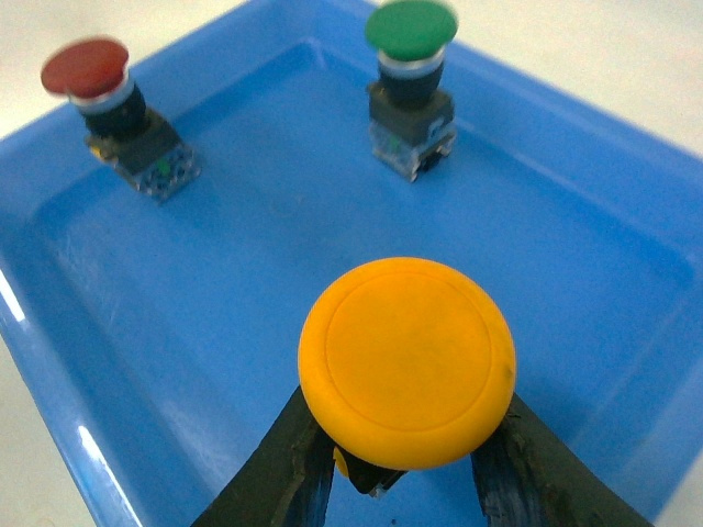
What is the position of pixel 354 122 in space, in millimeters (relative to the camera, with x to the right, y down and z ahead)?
(-3, -89, 260)

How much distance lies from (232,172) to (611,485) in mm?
224

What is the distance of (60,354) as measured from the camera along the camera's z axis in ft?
0.559

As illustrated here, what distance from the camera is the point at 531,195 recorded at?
0.217 meters

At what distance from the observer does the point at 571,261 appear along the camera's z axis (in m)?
0.196

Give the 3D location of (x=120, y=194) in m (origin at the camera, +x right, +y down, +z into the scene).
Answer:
(-0.136, -0.044, 0.249)

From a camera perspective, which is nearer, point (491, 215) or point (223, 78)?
point (491, 215)

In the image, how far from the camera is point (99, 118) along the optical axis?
19.9 centimetres

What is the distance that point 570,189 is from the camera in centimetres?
21.6

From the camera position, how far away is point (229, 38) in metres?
0.279

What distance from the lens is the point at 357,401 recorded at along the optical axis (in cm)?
7.1

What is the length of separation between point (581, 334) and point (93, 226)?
0.813ft

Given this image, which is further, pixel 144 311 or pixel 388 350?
pixel 144 311

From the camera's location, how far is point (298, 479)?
0.066 m

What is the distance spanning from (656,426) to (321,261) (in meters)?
0.144

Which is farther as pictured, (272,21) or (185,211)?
(272,21)

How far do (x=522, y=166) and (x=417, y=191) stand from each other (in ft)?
0.184

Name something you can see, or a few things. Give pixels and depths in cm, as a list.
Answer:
- green button [412, 26]: 17.6 cm
- red button [87, 66]: 19.0 cm
- yellow button [406, 356]: 7.5 cm
